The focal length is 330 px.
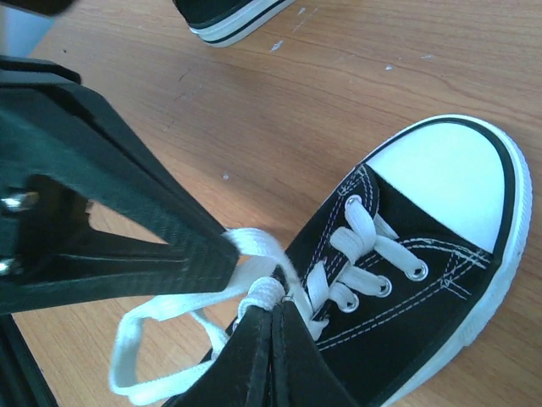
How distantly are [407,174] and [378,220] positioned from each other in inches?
1.02

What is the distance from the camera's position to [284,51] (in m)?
0.273

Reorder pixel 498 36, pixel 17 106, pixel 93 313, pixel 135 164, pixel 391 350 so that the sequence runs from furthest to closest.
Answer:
pixel 93 313 > pixel 498 36 > pixel 391 350 > pixel 135 164 > pixel 17 106

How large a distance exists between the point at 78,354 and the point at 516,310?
0.281 metres

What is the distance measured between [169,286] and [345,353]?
0.085 m

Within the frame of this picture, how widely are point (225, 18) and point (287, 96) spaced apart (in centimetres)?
9.7

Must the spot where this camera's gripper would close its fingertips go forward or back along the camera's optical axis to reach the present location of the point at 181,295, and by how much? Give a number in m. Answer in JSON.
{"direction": "forward", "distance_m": 0.020}

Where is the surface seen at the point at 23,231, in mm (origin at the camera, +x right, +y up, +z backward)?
(-70, -8, -93)

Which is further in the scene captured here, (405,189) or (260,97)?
(260,97)

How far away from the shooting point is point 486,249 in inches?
5.38

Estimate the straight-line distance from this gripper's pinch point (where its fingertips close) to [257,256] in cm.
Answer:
2.7

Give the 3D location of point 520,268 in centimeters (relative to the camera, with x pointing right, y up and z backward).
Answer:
(11.8, -3.1, -15.5)

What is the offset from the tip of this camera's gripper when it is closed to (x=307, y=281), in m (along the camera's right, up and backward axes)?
(0.014, 0.001, -0.044)

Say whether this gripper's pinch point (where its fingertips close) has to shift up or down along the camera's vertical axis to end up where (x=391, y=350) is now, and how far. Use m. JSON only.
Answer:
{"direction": "down", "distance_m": 0.029}

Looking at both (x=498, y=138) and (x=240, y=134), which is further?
(x=240, y=134)

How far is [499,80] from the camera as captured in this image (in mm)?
191

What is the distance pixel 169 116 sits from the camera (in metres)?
0.303

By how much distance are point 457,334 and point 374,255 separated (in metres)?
0.046

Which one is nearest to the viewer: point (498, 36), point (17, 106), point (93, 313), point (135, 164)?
point (17, 106)

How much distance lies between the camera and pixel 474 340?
152 millimetres

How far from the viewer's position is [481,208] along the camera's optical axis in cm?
14.0

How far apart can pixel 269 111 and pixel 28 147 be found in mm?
194

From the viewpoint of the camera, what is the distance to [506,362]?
0.475 ft

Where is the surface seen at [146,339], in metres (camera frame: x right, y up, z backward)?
(-0.086, -0.094, -0.226)

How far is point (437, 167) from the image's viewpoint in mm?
149

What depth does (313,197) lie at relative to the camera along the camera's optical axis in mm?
213

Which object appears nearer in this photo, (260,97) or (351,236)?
(351,236)
